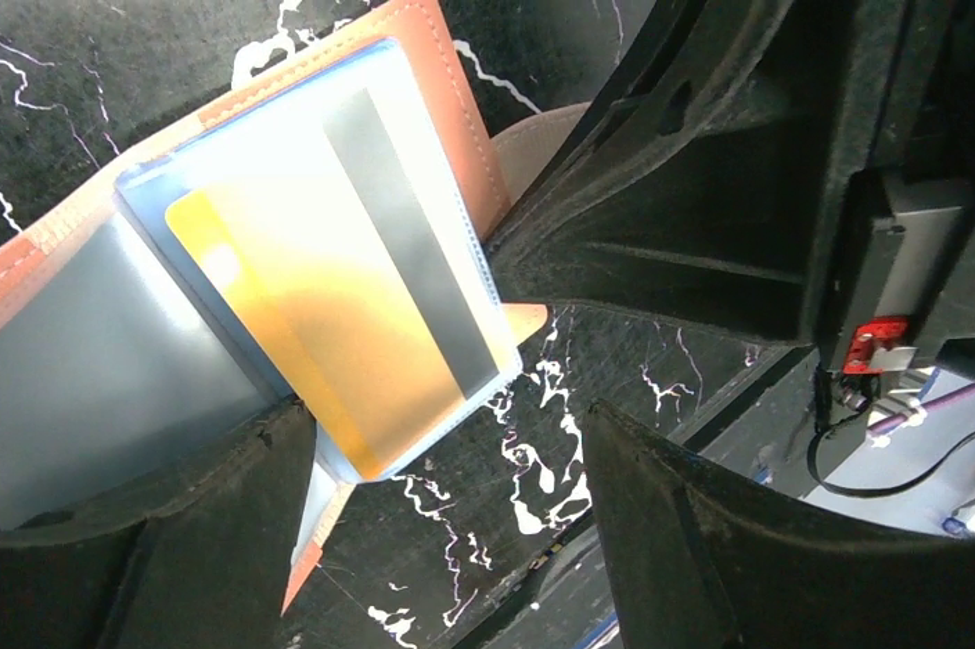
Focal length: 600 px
From the end effector fingertips to the card holder located at x=60, y=388 it is 3.2 inches.
